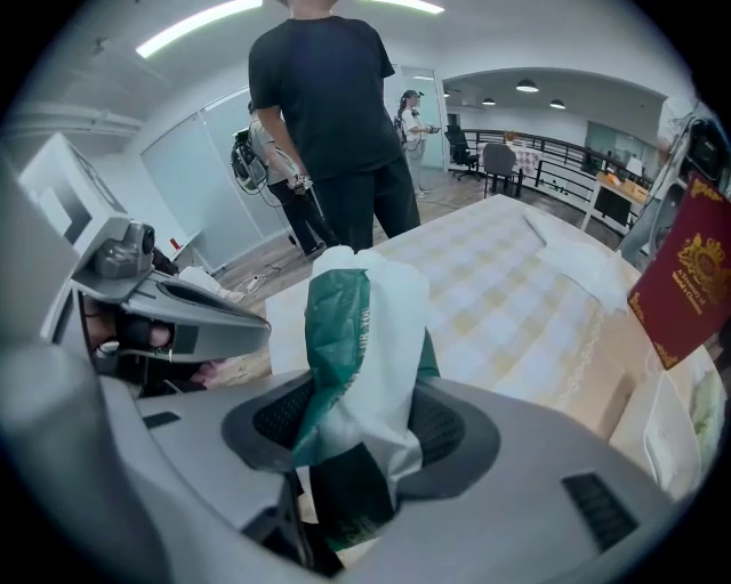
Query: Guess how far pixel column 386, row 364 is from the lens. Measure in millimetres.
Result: 90 mm.
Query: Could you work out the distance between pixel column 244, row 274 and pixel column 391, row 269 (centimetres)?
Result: 262 cm.
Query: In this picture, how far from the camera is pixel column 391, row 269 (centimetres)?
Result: 11 cm.
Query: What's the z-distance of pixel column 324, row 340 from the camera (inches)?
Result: 4 in.
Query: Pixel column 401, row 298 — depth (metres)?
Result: 0.10 m.
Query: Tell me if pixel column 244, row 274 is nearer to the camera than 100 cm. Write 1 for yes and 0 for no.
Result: 0
